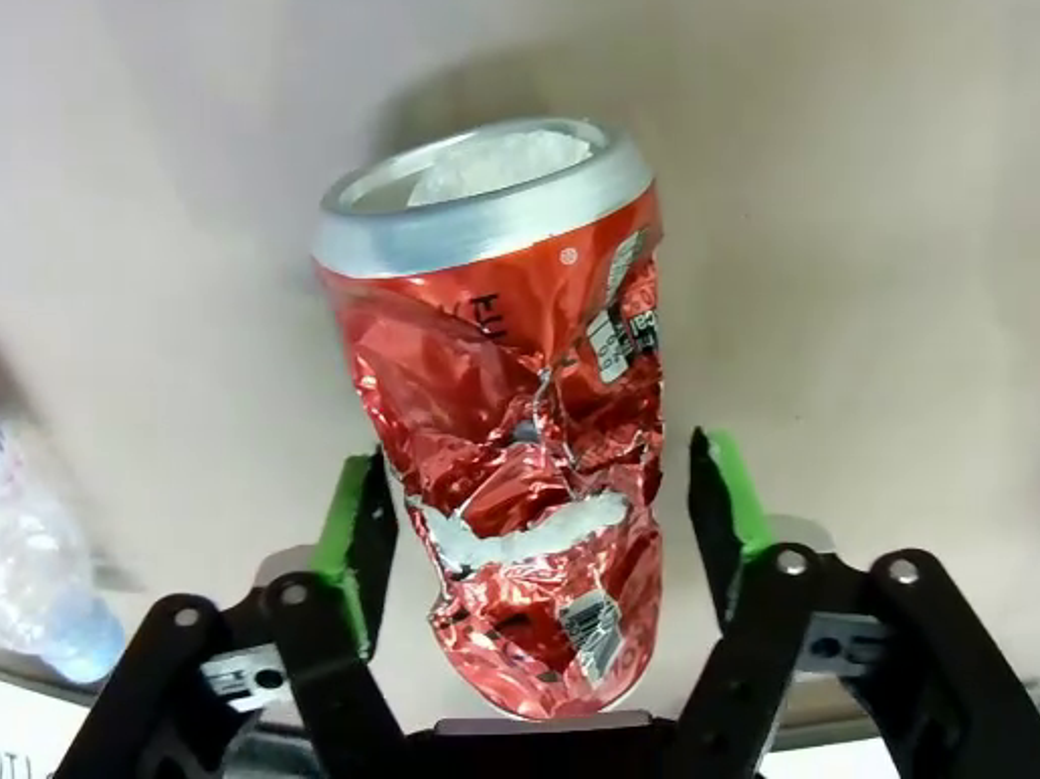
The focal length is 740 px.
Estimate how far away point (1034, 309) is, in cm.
14.2
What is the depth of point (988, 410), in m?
0.16
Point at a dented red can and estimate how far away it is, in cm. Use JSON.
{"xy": [503, 414], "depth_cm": 10.9}
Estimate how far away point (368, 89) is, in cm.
12.4
